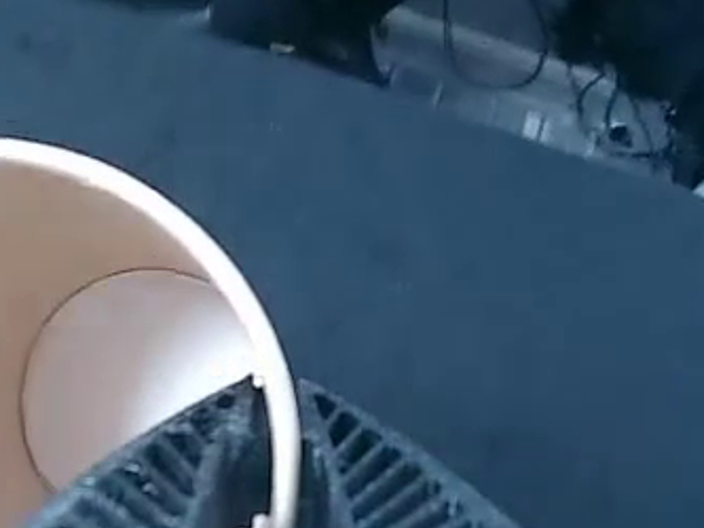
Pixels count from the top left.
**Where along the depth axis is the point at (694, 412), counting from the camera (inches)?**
15.7 inches

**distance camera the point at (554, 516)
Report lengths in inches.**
14.8 inches

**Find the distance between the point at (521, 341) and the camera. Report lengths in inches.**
16.0 inches

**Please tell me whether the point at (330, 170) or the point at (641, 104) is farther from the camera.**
The point at (641, 104)

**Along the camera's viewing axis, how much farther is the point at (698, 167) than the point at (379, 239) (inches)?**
23.1 inches

